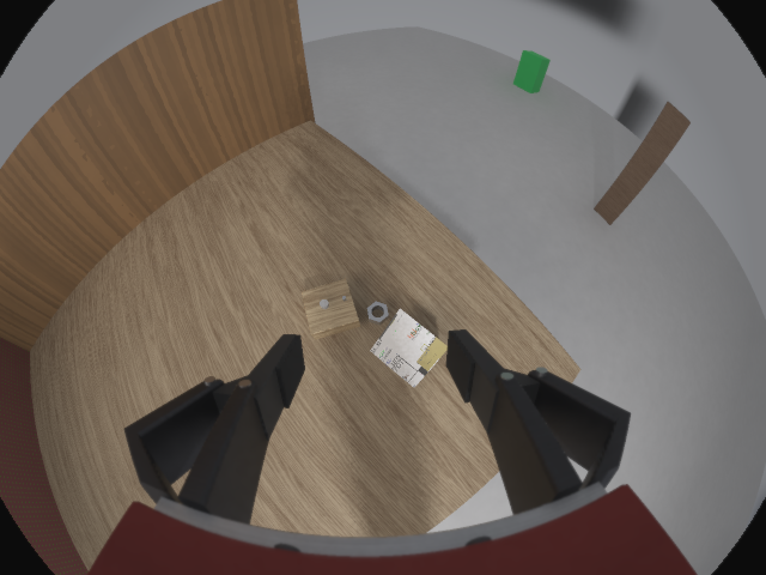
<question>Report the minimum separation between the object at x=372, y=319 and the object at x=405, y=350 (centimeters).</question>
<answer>~1.1 cm</answer>
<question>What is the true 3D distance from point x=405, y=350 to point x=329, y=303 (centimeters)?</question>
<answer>~11.1 cm</answer>
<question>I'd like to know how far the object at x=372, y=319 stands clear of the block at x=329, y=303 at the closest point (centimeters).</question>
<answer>~1.3 cm</answer>
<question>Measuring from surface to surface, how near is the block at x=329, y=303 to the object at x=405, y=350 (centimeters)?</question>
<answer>~3.1 cm</answer>
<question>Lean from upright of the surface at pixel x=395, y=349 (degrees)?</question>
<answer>~52°</answer>
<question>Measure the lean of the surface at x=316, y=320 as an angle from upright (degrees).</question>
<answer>~90°</answer>
